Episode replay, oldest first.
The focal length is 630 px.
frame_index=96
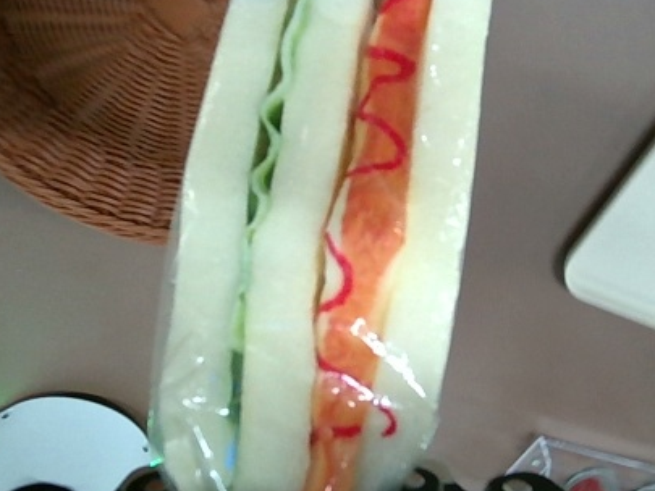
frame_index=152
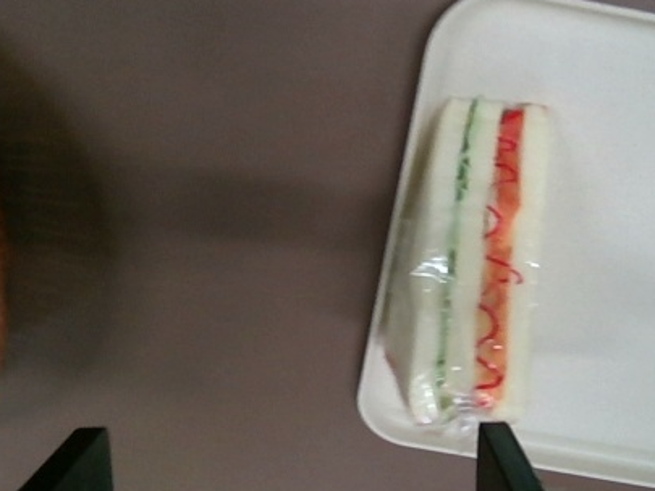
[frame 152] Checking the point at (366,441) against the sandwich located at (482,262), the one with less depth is the sandwich located at (482,262).
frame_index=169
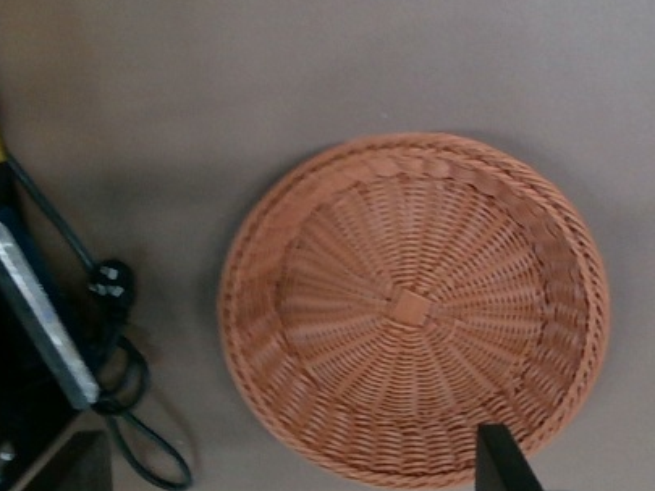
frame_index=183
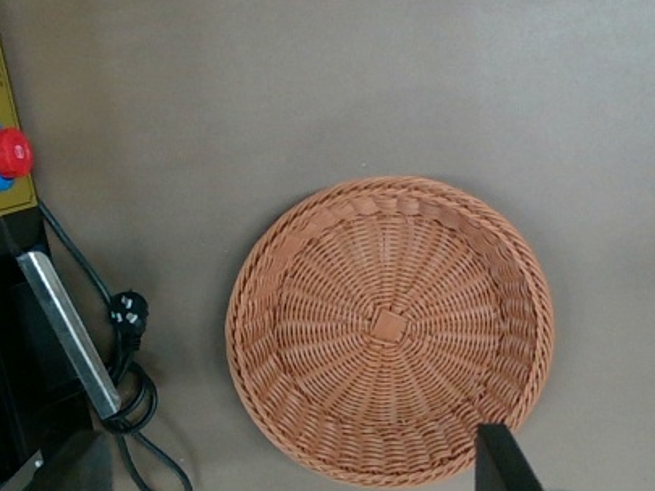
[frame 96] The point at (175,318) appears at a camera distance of 115 millimetres.
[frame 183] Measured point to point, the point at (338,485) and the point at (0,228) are 399 millimetres apart.
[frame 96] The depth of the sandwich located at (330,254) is 113 millimetres.
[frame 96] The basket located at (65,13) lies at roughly 385 millimetres from the camera.
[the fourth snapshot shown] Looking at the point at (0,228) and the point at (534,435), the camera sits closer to the point at (0,228).
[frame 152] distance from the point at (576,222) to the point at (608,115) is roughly 57 millimetres
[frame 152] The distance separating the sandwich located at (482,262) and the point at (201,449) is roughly 251 millimetres.
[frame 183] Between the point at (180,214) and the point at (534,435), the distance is 415 millimetres.
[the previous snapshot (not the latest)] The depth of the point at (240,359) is 501 millimetres.
